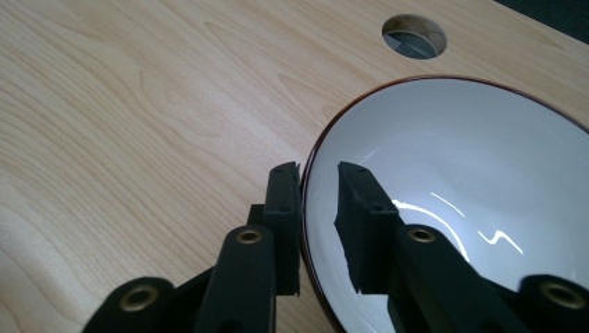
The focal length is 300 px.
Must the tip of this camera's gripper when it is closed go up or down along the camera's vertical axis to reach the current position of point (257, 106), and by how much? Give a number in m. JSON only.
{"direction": "up", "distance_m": 0.045}

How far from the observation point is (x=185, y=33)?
0.217 meters

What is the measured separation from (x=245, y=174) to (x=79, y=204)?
0.288 feet

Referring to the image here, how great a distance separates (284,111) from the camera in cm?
19.1

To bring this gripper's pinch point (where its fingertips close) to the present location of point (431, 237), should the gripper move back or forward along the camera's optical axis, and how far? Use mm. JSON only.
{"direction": "back", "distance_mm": 45}

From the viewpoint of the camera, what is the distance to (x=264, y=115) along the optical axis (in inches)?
7.44

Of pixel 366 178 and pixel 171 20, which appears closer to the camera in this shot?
pixel 366 178

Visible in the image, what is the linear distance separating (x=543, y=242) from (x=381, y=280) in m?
0.109

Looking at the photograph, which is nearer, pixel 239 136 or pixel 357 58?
pixel 239 136

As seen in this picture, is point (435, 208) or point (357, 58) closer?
point (435, 208)

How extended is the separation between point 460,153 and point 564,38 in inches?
7.00

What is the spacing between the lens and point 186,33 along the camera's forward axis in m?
0.217

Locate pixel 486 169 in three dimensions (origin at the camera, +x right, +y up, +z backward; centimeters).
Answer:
(9.9, -0.2, -15.4)

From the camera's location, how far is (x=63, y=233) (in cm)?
15.1

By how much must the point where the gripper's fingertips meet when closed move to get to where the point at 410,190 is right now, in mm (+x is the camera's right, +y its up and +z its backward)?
(54, -7, -52)

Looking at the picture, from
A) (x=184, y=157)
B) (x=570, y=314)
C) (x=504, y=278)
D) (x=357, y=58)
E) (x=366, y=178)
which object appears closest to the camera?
(x=570, y=314)

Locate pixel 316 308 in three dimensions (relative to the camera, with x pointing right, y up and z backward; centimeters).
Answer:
(1.0, -6.7, -14.2)

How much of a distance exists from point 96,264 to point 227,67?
5.47 inches

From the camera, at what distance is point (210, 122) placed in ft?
0.606

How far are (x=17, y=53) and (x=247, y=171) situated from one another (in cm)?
18.0

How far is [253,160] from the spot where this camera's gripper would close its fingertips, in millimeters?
71

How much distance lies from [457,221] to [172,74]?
0.642ft

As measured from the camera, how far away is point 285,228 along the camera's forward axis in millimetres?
74

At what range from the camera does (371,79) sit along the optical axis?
0.678 feet

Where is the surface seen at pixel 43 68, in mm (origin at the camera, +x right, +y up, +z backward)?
(-165, 64, -197)

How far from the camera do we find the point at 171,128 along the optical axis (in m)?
0.181

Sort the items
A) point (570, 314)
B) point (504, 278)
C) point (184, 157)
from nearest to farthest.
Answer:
1. point (570, 314)
2. point (504, 278)
3. point (184, 157)
